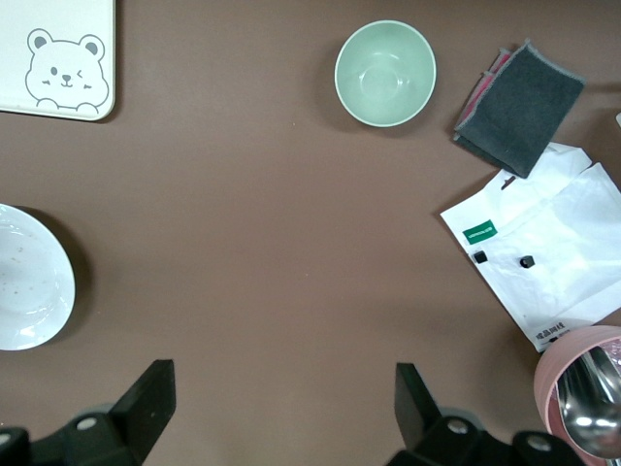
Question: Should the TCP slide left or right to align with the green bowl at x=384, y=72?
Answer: right

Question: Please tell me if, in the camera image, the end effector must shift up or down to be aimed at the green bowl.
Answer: up

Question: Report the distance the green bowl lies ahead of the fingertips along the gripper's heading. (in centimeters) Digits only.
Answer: 35

